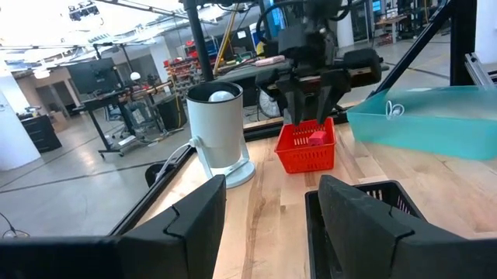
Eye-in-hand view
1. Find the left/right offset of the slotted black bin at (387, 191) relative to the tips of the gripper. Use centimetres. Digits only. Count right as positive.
15.6
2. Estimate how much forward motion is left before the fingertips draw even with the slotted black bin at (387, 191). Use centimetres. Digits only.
17.1
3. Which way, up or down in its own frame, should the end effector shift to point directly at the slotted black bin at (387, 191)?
down
